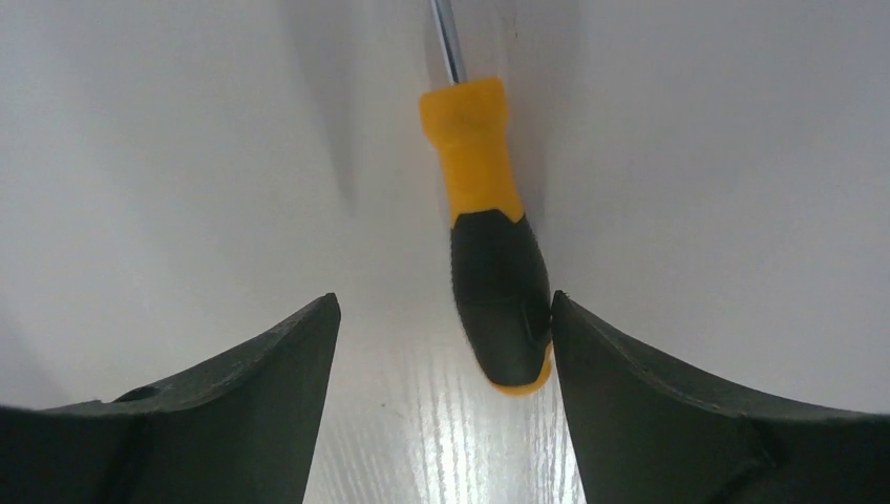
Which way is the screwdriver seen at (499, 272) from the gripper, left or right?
Pretty sure it's right.

